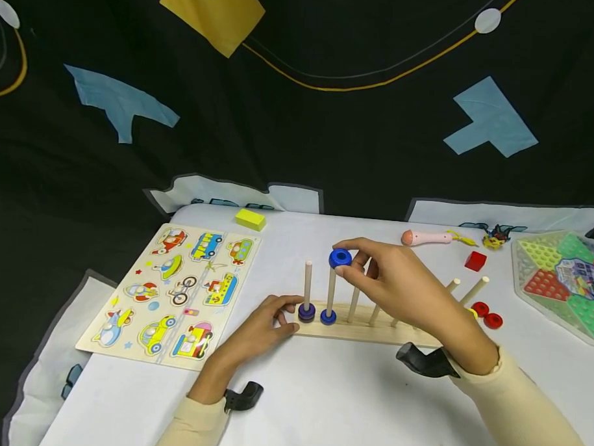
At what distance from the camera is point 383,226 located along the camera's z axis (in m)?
0.710

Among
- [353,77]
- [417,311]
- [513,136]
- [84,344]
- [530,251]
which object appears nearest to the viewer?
[417,311]

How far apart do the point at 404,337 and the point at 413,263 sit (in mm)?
275

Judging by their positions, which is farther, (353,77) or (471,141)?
(471,141)

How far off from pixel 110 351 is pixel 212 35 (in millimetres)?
554

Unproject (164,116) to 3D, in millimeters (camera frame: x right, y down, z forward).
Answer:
(-213, -191, 535)

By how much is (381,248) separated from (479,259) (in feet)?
1.312

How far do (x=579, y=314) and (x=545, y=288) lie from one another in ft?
0.230

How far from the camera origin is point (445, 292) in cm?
30.6

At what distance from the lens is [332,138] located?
20.96 inches

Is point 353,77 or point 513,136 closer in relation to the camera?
point 353,77

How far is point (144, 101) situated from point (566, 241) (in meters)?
0.876

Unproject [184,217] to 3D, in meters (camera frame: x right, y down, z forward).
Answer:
(-0.253, -0.014, 0.752)

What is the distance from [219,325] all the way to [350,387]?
246 millimetres

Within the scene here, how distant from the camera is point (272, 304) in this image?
1.763 feet

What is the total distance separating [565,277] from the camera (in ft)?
1.905

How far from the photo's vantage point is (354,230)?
2.350 feet

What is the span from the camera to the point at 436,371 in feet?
1.095

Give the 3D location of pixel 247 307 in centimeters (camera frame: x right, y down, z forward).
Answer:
(-8.9, 17.1, 59.1)

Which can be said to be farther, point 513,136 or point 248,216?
point 248,216

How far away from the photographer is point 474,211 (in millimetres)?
655

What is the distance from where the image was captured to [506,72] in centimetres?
41.4

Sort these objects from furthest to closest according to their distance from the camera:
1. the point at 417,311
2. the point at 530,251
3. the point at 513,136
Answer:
the point at 530,251 → the point at 513,136 → the point at 417,311
